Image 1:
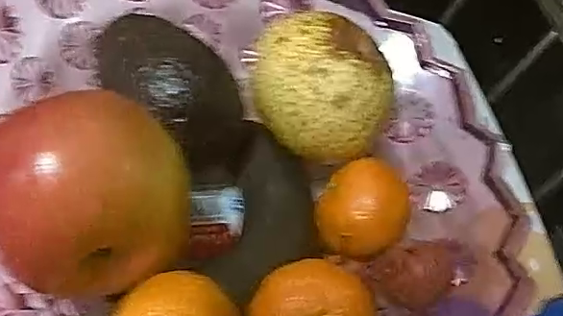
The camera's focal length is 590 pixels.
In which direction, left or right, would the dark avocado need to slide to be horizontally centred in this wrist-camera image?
Right.
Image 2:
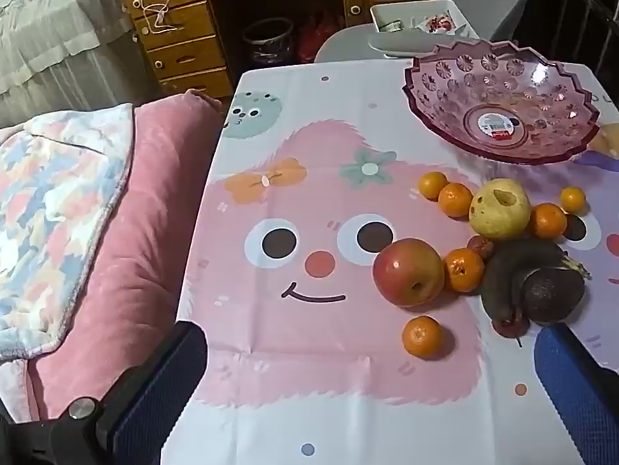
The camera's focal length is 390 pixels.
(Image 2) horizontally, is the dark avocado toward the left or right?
Right.
